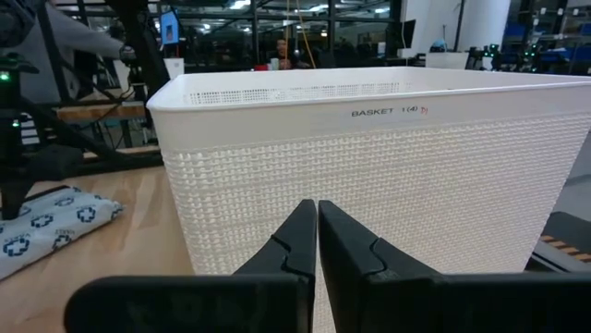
camera proximity the point at (393, 168) vs the point at (71, 289) = the point at (393, 168)
the point at (303, 146) camera distance = 17.6 cm
the point at (488, 27) vs the point at (305, 177) farther = the point at (488, 27)
camera depth of the point at (197, 184) = 17.1 cm
